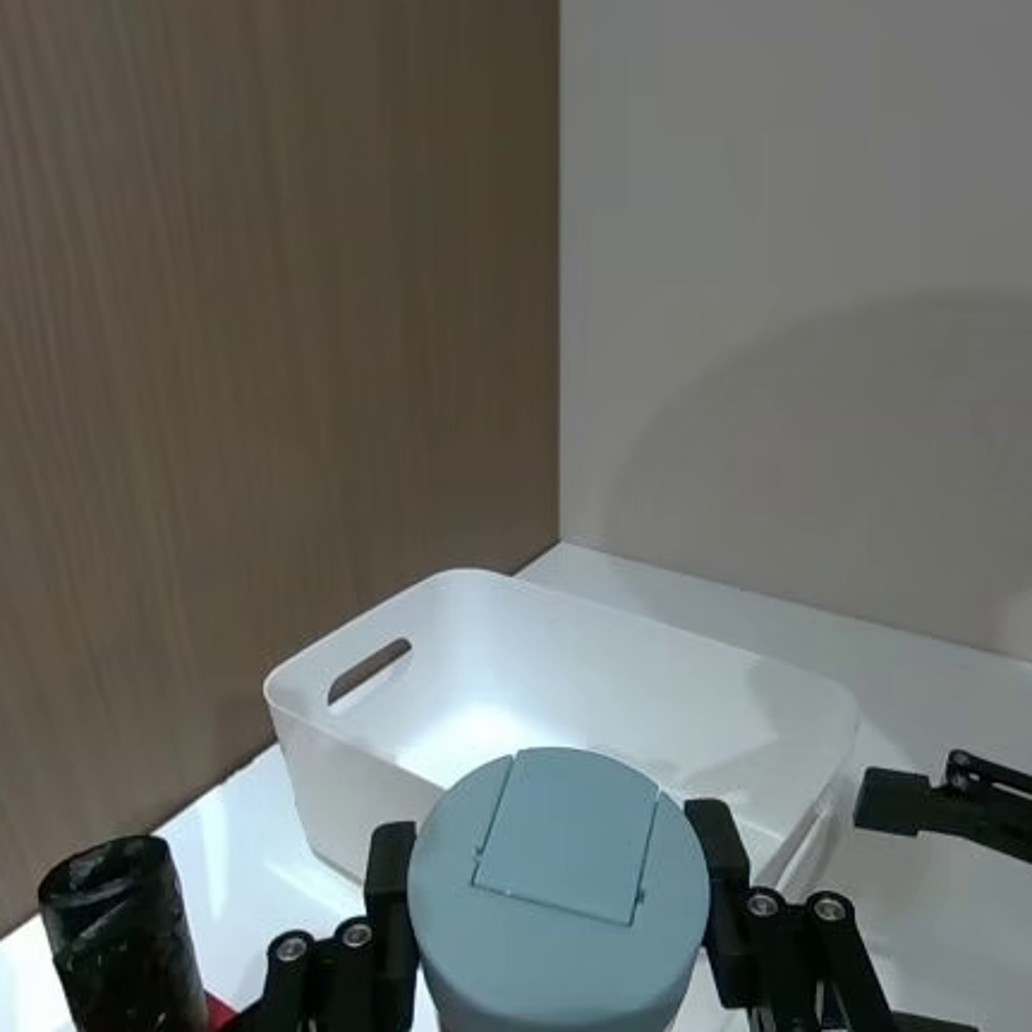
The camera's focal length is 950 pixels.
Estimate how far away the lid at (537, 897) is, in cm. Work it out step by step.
Actual span ≈ 5.0 cm
Edge pixels: (411, 907), (707, 885)
Apparent span = √((707 - 411)² + (907 - 885)²) = 297 px
Distance from the camera = focal length · actual span / apparent span = 950 · 5.0 / 297 = 16.0 cm
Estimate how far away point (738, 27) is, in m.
0.673
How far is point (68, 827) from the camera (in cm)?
54.6
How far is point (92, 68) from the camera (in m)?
0.454
